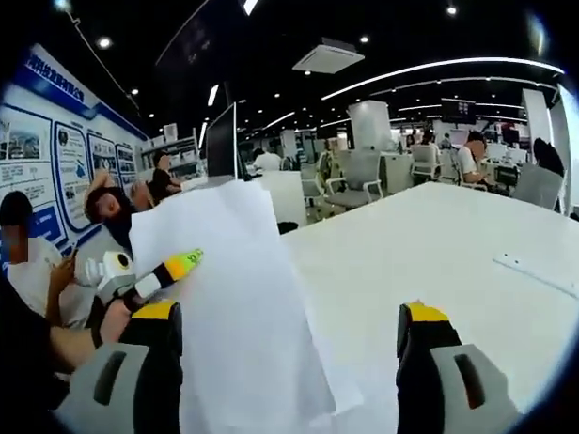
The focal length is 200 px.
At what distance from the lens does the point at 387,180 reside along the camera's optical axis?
3.24 metres

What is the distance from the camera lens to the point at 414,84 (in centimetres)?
340.0

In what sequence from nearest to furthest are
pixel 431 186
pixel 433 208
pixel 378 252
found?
pixel 378 252 < pixel 433 208 < pixel 431 186

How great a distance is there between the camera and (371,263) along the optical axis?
1.076 feet

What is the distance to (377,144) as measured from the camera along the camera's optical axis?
181.80 inches

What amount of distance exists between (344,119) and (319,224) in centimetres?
514.0

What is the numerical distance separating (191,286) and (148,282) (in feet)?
0.19

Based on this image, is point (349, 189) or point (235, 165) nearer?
point (235, 165)

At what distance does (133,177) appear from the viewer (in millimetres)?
3014

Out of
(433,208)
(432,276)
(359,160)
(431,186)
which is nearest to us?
(432,276)

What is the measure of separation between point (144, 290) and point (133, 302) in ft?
0.10

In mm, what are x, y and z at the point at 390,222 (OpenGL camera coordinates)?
(268, -13, -479)

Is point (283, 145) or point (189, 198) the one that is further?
point (283, 145)

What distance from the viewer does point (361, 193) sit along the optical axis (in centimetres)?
222.2

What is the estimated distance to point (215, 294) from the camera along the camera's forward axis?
0.20 metres

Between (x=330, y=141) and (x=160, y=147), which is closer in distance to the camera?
(x=160, y=147)

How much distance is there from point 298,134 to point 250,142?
1.26 metres

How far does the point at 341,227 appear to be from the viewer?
50.5cm

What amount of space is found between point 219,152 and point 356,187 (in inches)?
75.60

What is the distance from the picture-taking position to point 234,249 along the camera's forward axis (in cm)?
23.0

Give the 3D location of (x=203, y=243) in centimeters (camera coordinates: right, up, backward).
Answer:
(-10.9, -3.4, -23.4)

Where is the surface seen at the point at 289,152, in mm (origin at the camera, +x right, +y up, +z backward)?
(12, 1644, -4886)

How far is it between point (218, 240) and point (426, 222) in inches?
19.39
